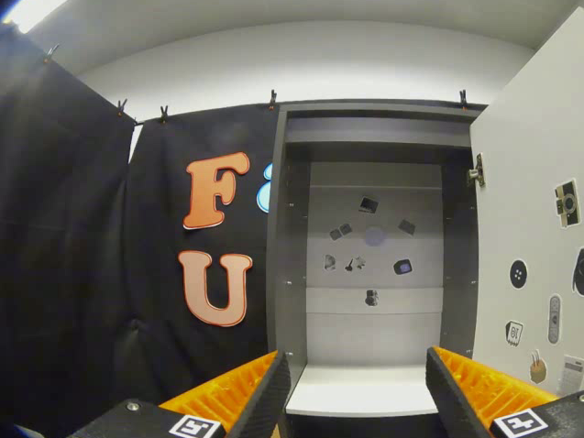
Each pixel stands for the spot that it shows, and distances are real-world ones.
The vector from pixel (x=359, y=191) to pixel (x=205, y=367) has a length of 90.8 cm.
Pixel (x=157, y=161) has a depth from the camera of 117.2 cm.
Pixel (x=368, y=271) lies at a distance from pixel (x=546, y=112) of about 58.5 cm.
Looking through the camera, pixel (x=570, y=256) is about 18.9 cm away.
Out of pixel (x=368, y=271) and pixel (x=268, y=62), closest to the camera is pixel (x=368, y=271).
The camera's distance to pixel (x=546, y=112) comes out to 22.1 cm.
The distance between the lens and pixel (x=205, y=367) is 97.3 cm.
Pixel (x=359, y=191) is at a depth of 77.4 cm.
